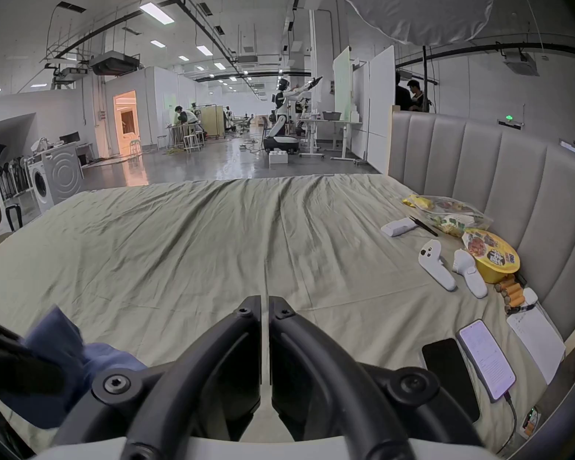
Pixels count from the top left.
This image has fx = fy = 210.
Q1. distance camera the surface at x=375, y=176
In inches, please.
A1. 40.4 inches

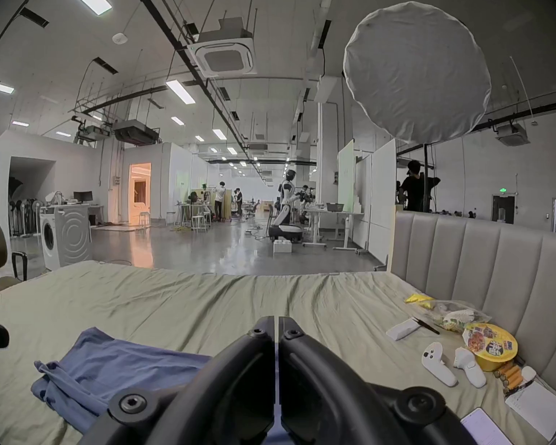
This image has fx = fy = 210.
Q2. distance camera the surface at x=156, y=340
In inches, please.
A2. 17.0 inches

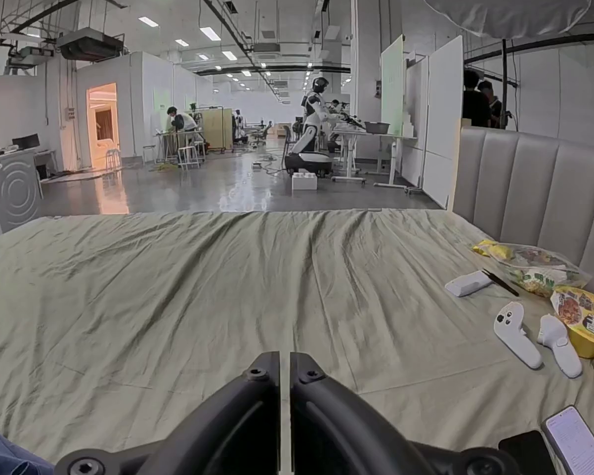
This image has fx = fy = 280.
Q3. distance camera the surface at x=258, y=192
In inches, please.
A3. 142.5 inches

